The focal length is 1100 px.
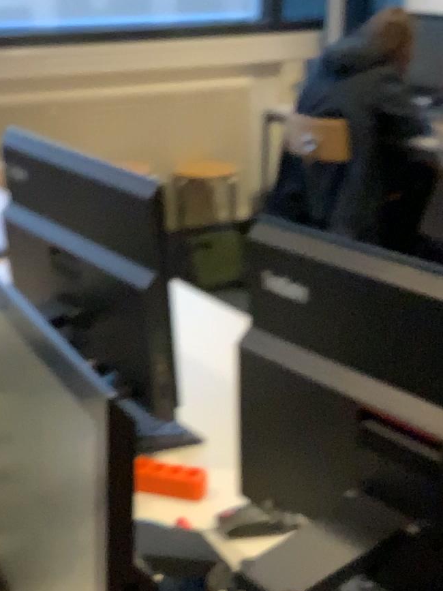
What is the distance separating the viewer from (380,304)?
1.17 metres

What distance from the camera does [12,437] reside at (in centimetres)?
99

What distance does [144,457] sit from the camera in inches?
62.5

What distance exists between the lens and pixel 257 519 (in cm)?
145

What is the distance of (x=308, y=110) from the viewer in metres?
4.92

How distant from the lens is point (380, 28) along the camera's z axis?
4.91m

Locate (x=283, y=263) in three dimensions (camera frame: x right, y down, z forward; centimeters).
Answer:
(7, -4, 128)

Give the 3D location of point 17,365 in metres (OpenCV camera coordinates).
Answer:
(-0.18, 0.06, 0.96)

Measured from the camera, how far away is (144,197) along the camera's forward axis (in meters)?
1.66

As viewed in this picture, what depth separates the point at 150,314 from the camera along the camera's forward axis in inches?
66.9

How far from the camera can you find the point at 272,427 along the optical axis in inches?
52.7
